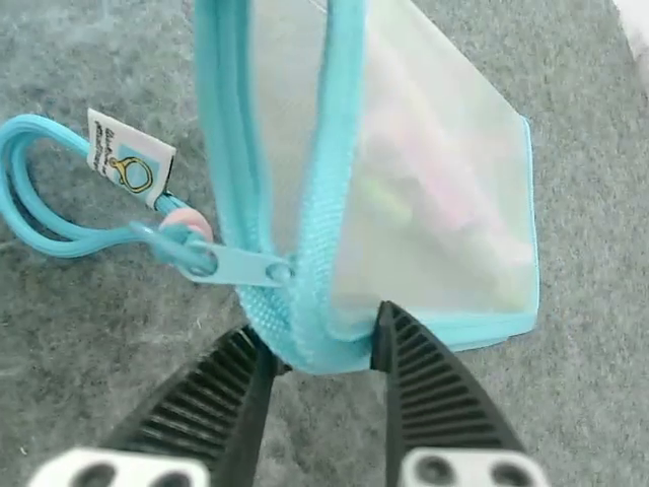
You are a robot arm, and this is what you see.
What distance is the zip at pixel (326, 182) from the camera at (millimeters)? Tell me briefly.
Looks like 125 mm.
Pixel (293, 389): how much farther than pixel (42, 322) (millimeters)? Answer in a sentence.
It's 36 mm deeper.
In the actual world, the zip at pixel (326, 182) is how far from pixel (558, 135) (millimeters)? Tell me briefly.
About 258 mm apart.
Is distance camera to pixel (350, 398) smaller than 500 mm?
yes
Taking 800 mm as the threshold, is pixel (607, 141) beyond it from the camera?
no
